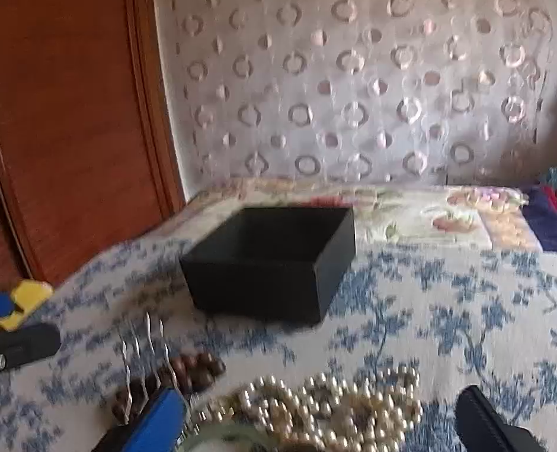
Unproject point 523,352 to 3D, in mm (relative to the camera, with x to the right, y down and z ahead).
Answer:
(182, 88, 215)

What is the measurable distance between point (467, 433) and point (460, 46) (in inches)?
85.84

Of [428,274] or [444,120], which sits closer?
[428,274]

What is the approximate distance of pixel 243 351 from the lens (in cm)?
27.6

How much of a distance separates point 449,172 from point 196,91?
1679 mm

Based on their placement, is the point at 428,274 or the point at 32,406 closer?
the point at 32,406

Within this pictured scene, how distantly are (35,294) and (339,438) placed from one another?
72.7 cm

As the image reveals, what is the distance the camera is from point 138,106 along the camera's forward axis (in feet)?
4.42

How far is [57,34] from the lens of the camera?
910 mm

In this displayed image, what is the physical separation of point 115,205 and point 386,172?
1.55 meters

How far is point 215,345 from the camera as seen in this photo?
0.943ft

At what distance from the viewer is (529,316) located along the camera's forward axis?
24.9cm

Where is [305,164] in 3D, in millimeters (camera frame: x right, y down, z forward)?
(163, -392, 2280)

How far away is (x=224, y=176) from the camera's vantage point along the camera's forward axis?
2.47 m

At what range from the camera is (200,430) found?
20.5 centimetres

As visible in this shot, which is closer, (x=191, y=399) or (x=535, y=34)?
(x=191, y=399)

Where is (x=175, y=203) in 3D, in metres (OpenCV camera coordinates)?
(-0.466, -0.110, 1.608)

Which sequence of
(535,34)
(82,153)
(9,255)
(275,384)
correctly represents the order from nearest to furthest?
(275,384) → (9,255) → (82,153) → (535,34)

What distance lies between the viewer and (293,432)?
193mm

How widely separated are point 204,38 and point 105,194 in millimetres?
1437

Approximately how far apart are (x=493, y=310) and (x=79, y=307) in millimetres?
442

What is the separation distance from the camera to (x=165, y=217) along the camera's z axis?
1532 mm

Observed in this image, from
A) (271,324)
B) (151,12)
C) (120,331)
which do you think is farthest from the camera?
(151,12)
